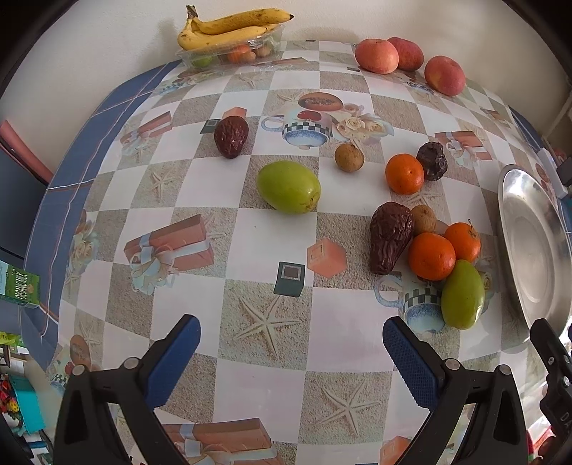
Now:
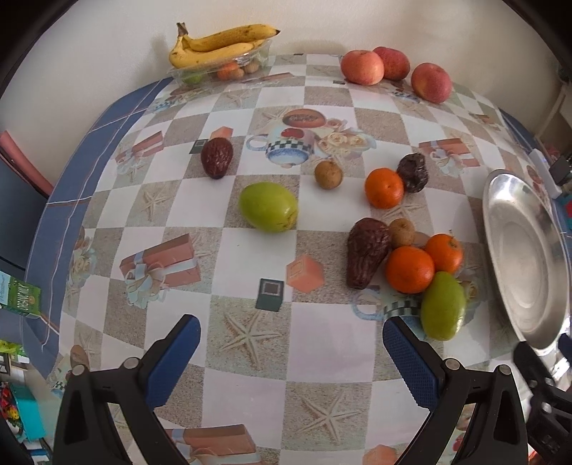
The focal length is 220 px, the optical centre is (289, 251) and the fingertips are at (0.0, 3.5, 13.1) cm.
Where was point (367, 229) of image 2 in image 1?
[392, 213]
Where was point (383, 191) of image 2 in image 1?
[405, 176]
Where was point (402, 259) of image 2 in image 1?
[425, 246]
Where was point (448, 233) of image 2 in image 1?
[467, 222]
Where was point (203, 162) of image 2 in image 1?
[217, 141]
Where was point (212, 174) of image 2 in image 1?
[226, 153]
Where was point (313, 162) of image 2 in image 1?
[332, 144]
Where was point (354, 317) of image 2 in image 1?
[376, 303]
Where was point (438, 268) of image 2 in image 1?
[458, 257]
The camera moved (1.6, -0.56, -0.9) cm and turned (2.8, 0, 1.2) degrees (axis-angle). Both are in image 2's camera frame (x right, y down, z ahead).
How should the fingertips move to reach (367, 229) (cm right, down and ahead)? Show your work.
Match in image 1: (392, 213)
Lens distortion: too large to triangulate
Estimated depth ≈ 15.5 cm
Right of the camera ≈ 5.8 cm
Down from the camera ≈ -1.6 cm
From the fingertips = (right, down, depth) − fingertips = (5.8, -1.6, 15.5) − (0.0, 3.5, 13.1) = (5.8, -5.1, 2.4) cm
Is that point where the fingertips would close? no
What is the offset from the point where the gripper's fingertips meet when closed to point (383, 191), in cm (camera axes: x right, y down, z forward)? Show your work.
Match in image 1: (405, 176)
Lens distortion: too large to triangulate
Estimated depth ≈ 17.0 cm
Right of the camera ≈ 8.0 cm
Down from the camera ≈ -5.1 cm
From the fingertips = (right, down, depth) − fingertips = (8.0, -5.1, 17.0) − (0.0, 3.5, 13.1) = (8.0, -8.6, 3.9) cm
Is that point where the fingertips would close? no
